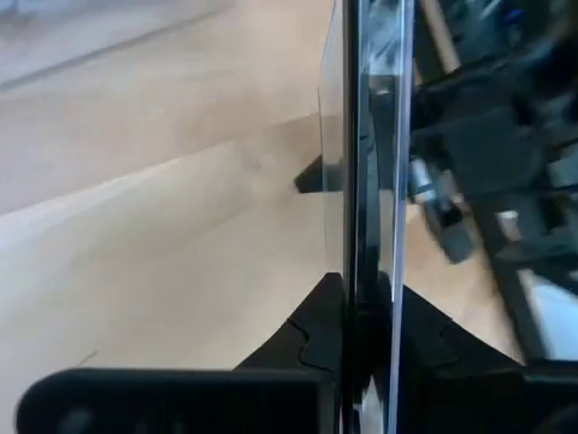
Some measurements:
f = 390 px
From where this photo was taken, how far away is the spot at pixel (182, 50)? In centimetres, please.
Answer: Somewhere near 26.5 cm.
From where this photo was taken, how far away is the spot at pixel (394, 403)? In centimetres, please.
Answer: Somewhere near 7.1 cm.
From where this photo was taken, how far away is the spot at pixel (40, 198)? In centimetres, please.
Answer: Somewhere near 18.7 cm.
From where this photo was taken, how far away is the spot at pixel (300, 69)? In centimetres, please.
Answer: Somewhere near 35.2 cm.
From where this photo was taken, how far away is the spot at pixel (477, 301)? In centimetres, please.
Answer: Somewhere near 51.4 cm.
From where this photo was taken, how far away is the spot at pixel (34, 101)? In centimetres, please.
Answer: Somewhere near 19.4 cm.
